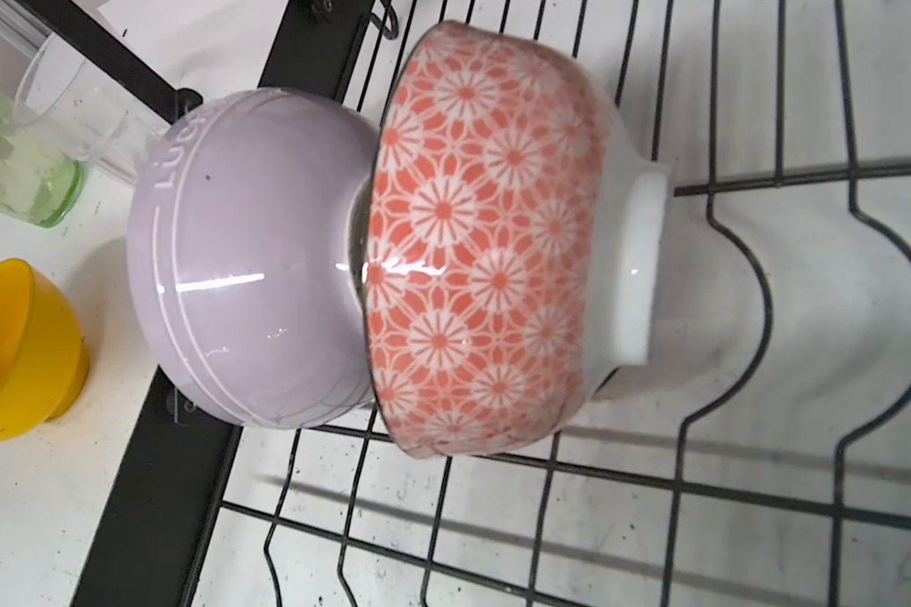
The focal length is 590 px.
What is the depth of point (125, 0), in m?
0.60
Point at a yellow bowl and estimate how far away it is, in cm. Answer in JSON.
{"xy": [31, 349], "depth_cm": 34.4}
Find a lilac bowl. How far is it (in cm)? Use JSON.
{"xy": [259, 170], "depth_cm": 17.4}
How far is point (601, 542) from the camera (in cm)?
18.9
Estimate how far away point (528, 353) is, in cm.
13.5
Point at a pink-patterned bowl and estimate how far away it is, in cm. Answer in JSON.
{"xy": [516, 217], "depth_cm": 12.7}
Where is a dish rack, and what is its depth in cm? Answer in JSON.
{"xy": [885, 499], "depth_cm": 15.7}
